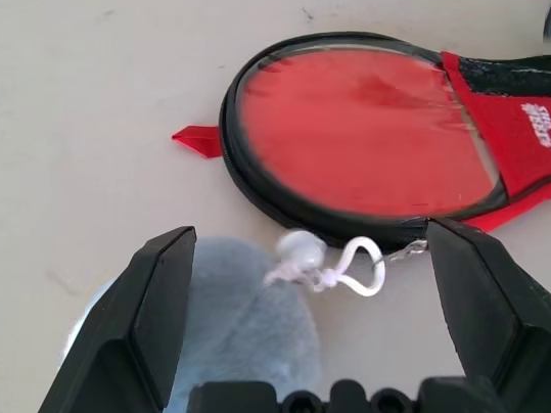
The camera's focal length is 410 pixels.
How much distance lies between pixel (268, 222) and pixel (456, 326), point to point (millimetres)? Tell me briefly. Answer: Measured point to point, pixel (268, 222) and pixel (456, 326) are 153 mm apart.
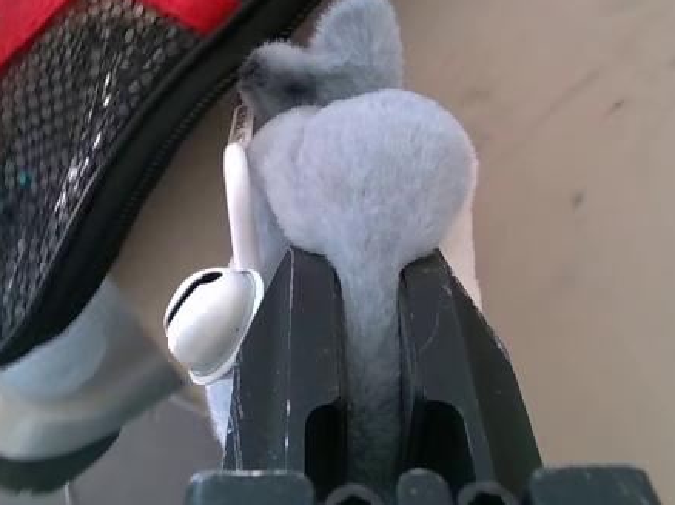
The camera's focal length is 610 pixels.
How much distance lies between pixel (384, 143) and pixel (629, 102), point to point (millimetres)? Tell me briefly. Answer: Measured point to point, pixel (384, 143) and pixel (629, 102) are 88 mm apart.
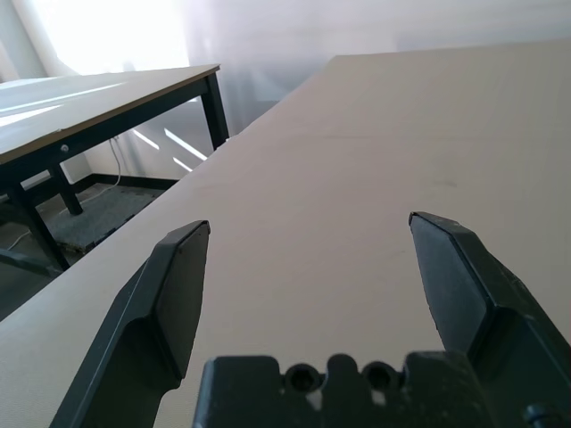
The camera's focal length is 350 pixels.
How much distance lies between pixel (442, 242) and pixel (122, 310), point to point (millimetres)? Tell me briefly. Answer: Measured point to point, pixel (442, 242) and pixel (122, 310) are 82 mm apart.
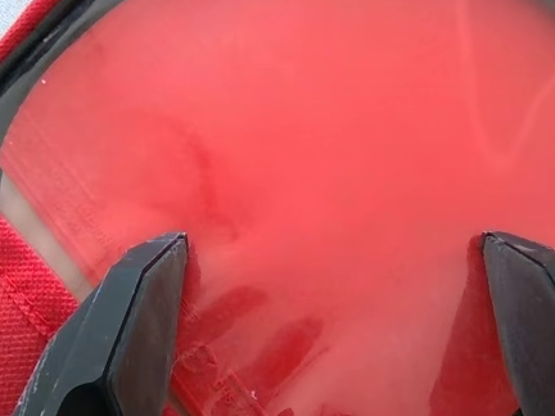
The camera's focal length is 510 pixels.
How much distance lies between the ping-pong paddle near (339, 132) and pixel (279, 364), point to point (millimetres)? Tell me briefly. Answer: Measured point to point, the ping-pong paddle near (339, 132) and pixel (279, 364) are 61 mm apart.
